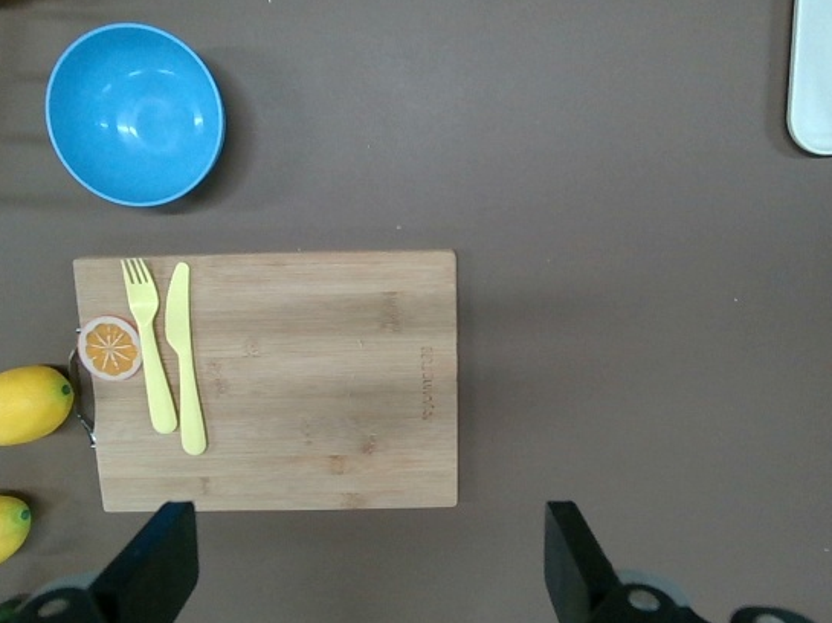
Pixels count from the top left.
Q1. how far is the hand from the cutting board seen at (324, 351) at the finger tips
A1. 36.2 cm

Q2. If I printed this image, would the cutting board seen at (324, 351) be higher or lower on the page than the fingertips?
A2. higher

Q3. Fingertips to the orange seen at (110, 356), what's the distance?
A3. 43.2 cm

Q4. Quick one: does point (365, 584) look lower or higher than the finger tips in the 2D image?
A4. lower

